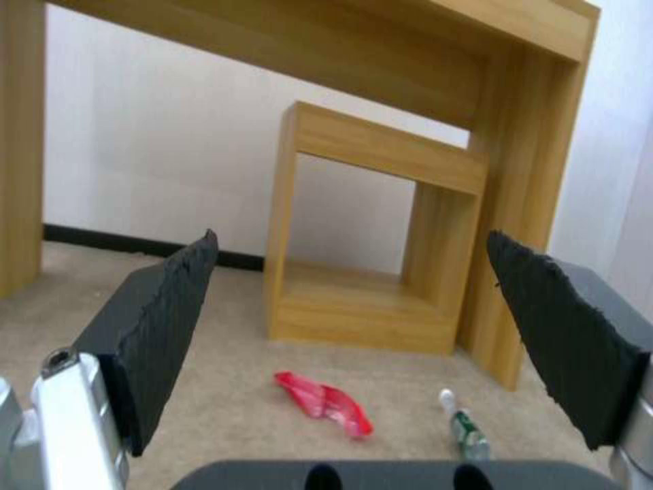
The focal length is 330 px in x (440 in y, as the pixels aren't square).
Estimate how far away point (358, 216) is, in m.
1.422
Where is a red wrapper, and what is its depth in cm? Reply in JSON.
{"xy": [324, 403], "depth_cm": 66.6}
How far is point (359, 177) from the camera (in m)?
1.402
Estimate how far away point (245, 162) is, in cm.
128.8
